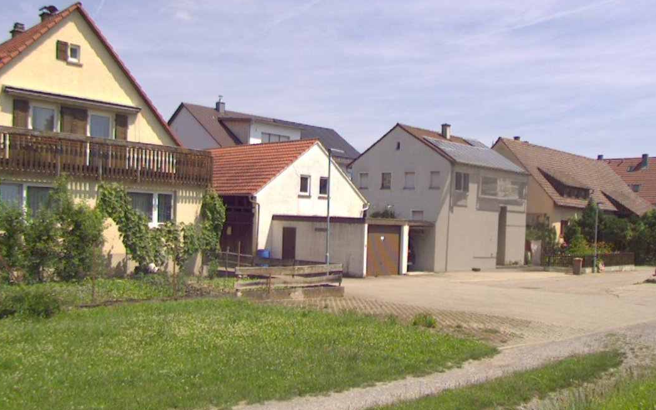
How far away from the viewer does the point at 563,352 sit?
10.5 meters

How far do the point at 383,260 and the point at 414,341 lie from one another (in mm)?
17964

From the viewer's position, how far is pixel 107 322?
10586 mm

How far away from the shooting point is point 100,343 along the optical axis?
28.9ft

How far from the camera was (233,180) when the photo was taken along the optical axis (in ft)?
107

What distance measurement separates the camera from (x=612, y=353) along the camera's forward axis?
10142mm

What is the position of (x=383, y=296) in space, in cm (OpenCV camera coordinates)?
(164, 264, 1885)

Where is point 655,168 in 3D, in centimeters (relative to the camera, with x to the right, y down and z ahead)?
(4180, -443, 8329)

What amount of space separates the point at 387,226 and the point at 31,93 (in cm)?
1548

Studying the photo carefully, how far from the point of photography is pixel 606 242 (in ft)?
149

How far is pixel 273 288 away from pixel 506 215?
3527 cm

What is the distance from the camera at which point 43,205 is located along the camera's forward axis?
17.8 m

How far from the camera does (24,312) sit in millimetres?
11046

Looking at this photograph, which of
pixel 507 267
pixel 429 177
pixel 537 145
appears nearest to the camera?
pixel 507 267

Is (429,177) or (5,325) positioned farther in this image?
(429,177)

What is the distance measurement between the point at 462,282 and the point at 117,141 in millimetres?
14385

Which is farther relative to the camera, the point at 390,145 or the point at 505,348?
the point at 390,145

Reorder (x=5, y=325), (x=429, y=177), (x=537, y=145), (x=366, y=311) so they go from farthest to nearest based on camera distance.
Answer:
(x=537, y=145) > (x=429, y=177) > (x=366, y=311) > (x=5, y=325)

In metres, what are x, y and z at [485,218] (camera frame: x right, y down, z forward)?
(11.32, 0.94, 46.02)

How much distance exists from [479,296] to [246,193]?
13.8 meters

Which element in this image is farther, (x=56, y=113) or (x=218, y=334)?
(x=56, y=113)

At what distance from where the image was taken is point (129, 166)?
68.6 ft

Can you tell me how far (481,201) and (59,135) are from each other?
32.9m
